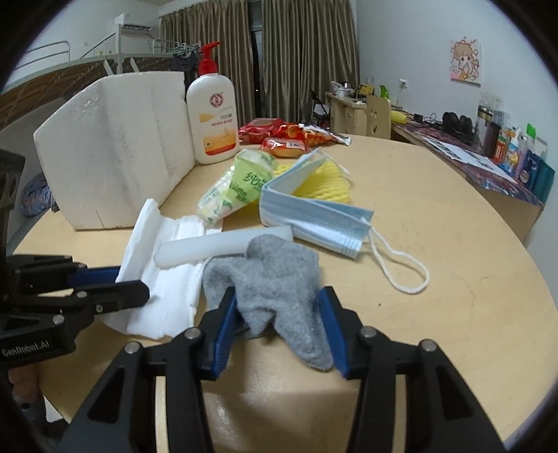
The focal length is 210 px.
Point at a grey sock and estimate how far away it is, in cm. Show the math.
Position in the image: (276, 280)
Endpoints: (259, 335), (305, 246)
Size in pixels = √((305 - 259)² + (335 - 246)²) = 100 px
Actual size ≈ 5.5 cm
Distance = focal length × actual size / size in pixels = 210 × 5.5 / 100 = 11.6 cm
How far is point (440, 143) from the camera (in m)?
0.496
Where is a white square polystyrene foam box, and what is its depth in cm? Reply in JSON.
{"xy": [115, 148], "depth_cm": 13.5}
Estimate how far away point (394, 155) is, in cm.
34.5
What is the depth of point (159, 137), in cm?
19.7
